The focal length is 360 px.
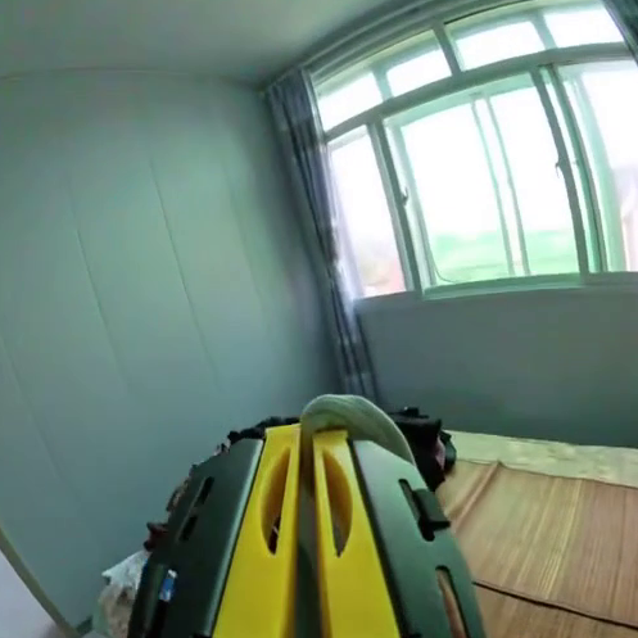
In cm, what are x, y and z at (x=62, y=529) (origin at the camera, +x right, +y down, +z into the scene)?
(-139.4, 99.1, 136.1)

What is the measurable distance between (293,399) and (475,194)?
6.168 ft

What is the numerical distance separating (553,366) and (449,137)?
1574mm

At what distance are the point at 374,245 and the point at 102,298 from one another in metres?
1.848

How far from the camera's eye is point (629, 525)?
2.387ft

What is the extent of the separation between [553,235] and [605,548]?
1.760m

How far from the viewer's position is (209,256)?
7.512 feet

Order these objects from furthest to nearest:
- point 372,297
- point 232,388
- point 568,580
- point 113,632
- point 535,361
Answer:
point 372,297 → point 232,388 → point 535,361 → point 113,632 → point 568,580

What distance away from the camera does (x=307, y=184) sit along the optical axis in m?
2.736

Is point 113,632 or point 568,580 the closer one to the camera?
point 568,580

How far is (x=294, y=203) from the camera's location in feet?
9.301

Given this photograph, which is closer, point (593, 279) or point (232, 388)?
point (593, 279)

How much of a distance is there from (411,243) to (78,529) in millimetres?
2721

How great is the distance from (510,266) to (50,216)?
263.8 cm

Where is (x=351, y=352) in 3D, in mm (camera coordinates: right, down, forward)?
(243, 244, 2720)

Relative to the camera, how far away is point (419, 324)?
2.427 metres

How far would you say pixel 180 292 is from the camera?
2112mm

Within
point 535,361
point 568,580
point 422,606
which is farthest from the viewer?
point 535,361

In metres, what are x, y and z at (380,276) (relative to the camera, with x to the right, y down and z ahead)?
(0.453, -0.326, 2.706)

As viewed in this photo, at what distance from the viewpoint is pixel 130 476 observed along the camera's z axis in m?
1.695

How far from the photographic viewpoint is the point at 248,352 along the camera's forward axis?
2.376 meters

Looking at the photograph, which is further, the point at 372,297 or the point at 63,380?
the point at 372,297

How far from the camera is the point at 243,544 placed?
6.5cm
